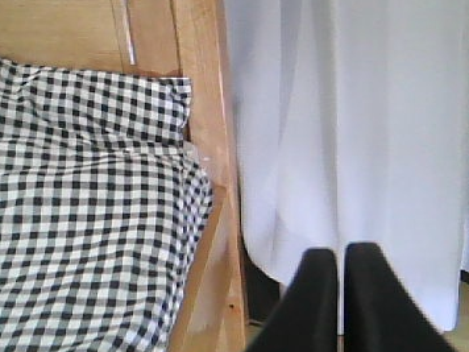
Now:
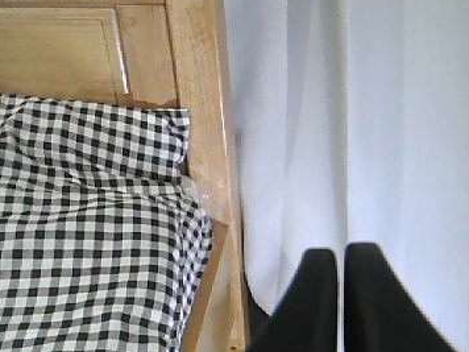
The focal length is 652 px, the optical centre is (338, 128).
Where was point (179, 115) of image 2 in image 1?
[181, 83]
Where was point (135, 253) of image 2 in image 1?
[143, 202]
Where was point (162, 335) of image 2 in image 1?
[169, 271]
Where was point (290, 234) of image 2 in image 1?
[284, 198]
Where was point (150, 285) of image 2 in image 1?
[158, 228]
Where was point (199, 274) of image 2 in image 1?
[201, 227]
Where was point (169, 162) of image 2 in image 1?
[172, 127]
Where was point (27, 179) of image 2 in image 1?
[43, 139]
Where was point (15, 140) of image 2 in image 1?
[31, 104]
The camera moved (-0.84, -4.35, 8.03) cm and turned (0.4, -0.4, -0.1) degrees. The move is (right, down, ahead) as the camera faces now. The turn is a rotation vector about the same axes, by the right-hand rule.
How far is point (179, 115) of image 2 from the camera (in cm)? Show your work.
Same point in image 1: (181, 83)
Lens distortion: small
With the camera's turn undone = (181, 83) rotated by (-0.4, 0.4, 0.1) degrees = (186, 87)
Shift in y = 87 - 115 = -28 px
Pixels from centre = 87 - 128 = -41 px
Depth = (focal length · move down - pixels from centre · move ahead) / shift = (652 · (-4.35) - (-41) · 8.03) / (-28) = (-2836.2 - (-329.23)) / (-28) = -2506.97 / (-28) = 89.5 cm
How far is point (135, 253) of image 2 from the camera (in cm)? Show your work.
Same point in image 1: (143, 202)
Lens distortion: small
With the camera's turn undone = (143, 202) rotated by (-0.4, 0.4, 0.1) degrees = (148, 206)
Shift in y = 206 - 253 = -47 px
Pixels from centre = 206 - 128 = 78 px
Depth = (focal length · move down - pixels from centre · move ahead) / shift = (652 · (-4.35) - 78 · 8.03) / (-47) = (-2836.2 - 626.34) / (-47) = -3462.54 / (-47) = 73.7 cm
